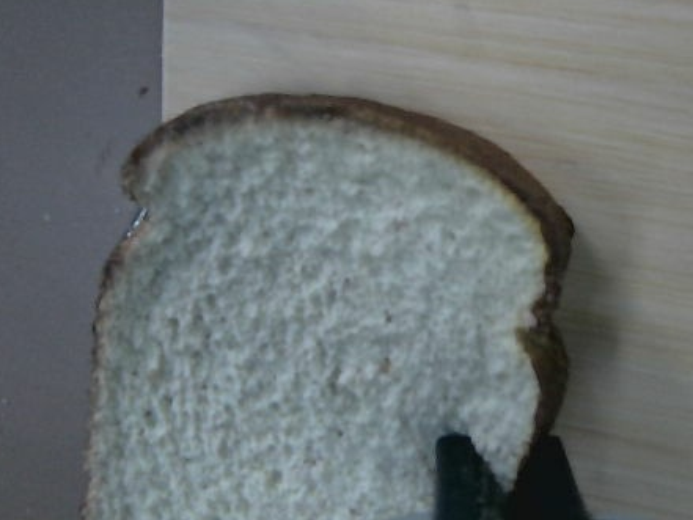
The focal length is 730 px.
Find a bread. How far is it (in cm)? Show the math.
Location: (327, 299)
Endpoints: (96, 341), (565, 362)
Apparent size = √((565 - 96)² + (362 - 341)²) = 469 px
Real size ≈ 9.3 cm
Depth = focal length × real size / apparent size = 730 × 9.3 / 469 = 14.5 cm
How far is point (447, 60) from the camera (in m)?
0.140
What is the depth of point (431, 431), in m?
0.137
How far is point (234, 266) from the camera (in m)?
0.139
